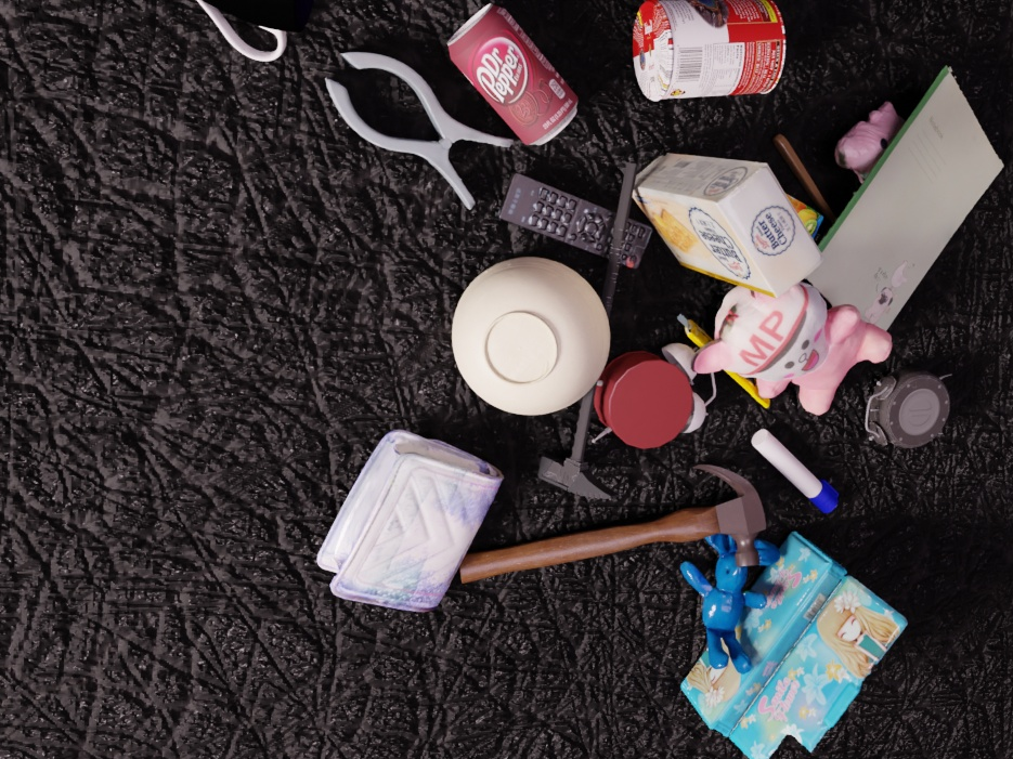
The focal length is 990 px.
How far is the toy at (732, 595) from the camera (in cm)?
109.8
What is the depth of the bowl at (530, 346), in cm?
90.8
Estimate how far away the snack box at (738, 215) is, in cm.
90.0
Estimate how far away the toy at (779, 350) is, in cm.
100.6
